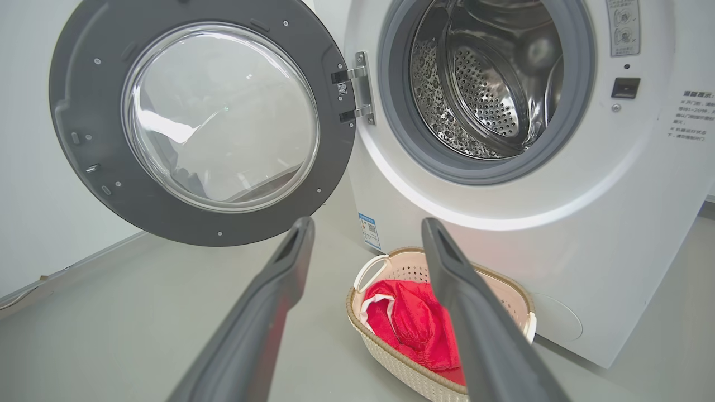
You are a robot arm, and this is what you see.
Of pixel [189, 290] and pixel [171, 338], the lower depth value goes to pixel [171, 338].
Of pixel [229, 101] and pixel [387, 219], the lower depth value goes to pixel [229, 101].
Of pixel [386, 276] and pixel [111, 79], the lower depth value goes to pixel [111, 79].
The camera sees pixel [403, 180] at a depth of 607 mm.
Taking depth into account, pixel [387, 219] and pixel [403, 180] are 126 mm apart.
